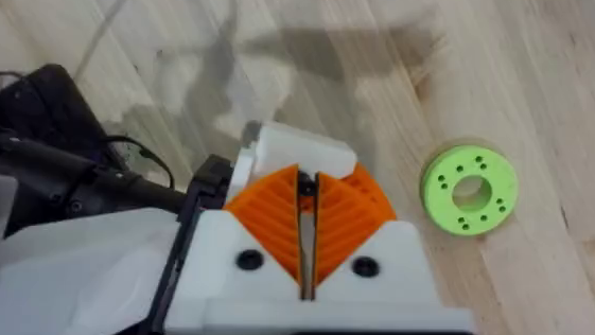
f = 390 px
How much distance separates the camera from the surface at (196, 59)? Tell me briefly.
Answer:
Its depth is about 0.362m.
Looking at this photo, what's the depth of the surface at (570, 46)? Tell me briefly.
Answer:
It's about 0.352m away.
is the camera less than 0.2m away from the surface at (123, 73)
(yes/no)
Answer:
no
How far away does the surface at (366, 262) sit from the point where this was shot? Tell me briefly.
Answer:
Looks like 0.127m.
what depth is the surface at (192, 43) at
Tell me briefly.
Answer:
Around 0.358m.
